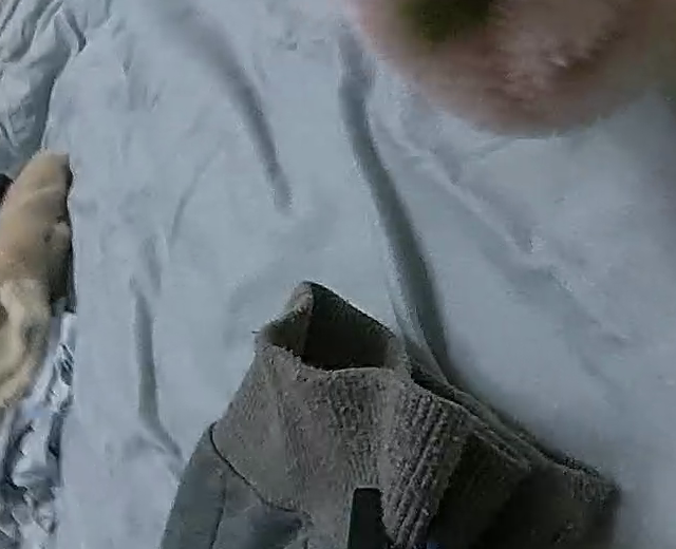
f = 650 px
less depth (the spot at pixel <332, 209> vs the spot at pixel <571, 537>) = spot at pixel <571, 537>
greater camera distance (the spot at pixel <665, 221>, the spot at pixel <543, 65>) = spot at pixel <665, 221>
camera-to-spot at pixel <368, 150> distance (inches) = 7.9
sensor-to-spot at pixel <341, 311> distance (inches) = 6.4
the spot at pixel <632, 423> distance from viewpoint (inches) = 4.9
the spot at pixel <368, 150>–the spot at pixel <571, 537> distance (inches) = 5.1
